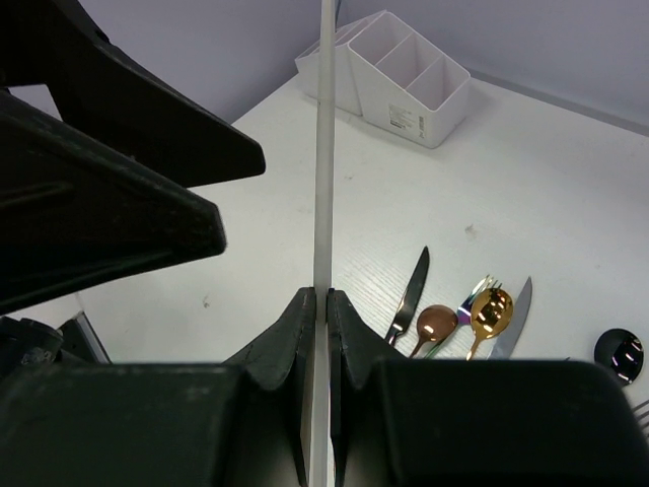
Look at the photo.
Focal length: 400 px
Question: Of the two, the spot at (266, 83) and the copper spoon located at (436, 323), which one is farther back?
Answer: spot at (266, 83)

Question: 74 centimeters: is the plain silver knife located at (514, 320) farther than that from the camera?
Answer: Nope

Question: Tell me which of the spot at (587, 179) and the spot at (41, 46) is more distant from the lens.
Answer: spot at (587, 179)

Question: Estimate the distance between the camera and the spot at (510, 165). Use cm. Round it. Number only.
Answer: 54

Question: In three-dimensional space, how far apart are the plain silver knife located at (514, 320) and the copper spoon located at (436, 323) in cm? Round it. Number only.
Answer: 8

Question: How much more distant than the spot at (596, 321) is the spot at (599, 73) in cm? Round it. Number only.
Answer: 14

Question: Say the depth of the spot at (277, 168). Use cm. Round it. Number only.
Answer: 65

